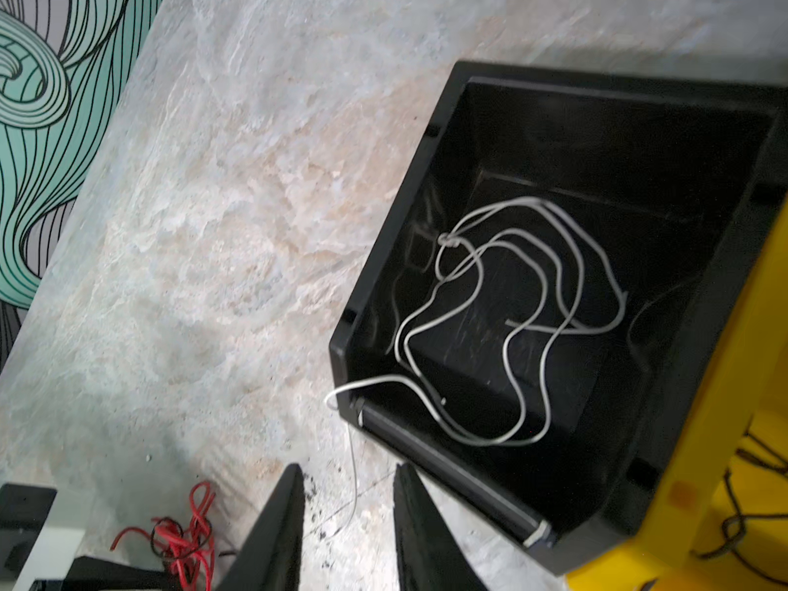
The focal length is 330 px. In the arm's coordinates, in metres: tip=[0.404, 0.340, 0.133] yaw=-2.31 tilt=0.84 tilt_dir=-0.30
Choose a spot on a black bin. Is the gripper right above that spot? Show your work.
Black bin: pixel (666, 161)
Where the gripper would land: (411, 442)
Error right in the picture ≈ 0.115 m
Error up in the picture ≈ 0.109 m
Picture right, in the arm's axes = (cos(yaw), sin(yaw)) = (cos(-2.31), sin(-2.31)) = (-0.674, -0.739)
Picture up, in the arm's axes = (-sin(yaw), cos(yaw)) = (0.739, -0.674)
Move = error right × picture right + error up × picture up = 0.115 × (-0.674, -0.739) + 0.109 × (0.739, -0.674) = (0.003, -0.158) m
Goal = tip + move = (0.404, 0.340) + (0.003, -0.158) = (0.407, 0.182) m
Length of the move = √(0.003² + (-0.158)²) = 0.158 m
Lined up (within 0.02 m)? 0.158 ≥ 0.02, so no
